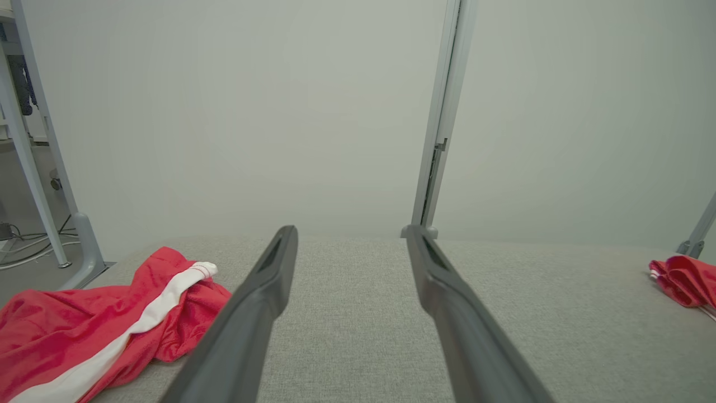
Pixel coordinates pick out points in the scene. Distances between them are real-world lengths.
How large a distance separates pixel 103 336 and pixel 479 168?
2.632 feet

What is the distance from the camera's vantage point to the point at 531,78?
2.184 feet

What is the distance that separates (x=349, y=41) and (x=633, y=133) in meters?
0.824

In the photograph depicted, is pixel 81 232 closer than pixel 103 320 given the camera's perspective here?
No

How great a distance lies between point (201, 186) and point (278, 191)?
206 millimetres

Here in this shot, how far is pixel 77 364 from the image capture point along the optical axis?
20.1 centimetres

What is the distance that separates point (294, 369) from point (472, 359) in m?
0.207

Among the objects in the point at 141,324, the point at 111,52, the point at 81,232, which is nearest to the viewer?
the point at 141,324

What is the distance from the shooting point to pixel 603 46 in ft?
2.108

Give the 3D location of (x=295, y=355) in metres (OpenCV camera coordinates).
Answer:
(-0.054, 0.123, 0.237)

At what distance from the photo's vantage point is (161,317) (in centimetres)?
23.4

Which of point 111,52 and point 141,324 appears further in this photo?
point 111,52

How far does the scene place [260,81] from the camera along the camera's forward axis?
641mm

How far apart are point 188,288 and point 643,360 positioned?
449mm

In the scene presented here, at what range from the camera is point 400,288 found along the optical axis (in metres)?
0.329

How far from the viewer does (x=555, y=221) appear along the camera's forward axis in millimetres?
834

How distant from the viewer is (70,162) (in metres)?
0.684

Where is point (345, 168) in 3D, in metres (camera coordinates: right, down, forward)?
(-0.031, -0.122, 0.737)

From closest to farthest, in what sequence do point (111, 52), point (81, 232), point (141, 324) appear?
point (141, 324) → point (111, 52) → point (81, 232)

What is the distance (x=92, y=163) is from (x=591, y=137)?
134.9 centimetres

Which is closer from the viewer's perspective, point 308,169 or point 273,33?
point 273,33

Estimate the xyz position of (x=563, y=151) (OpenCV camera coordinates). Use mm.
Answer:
(578, -175, 745)

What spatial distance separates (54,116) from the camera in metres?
0.636
